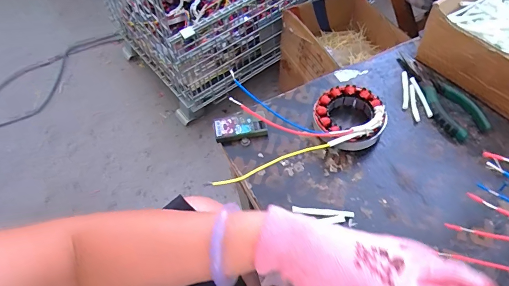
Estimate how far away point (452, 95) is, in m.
0.47
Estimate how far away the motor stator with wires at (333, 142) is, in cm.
43.4
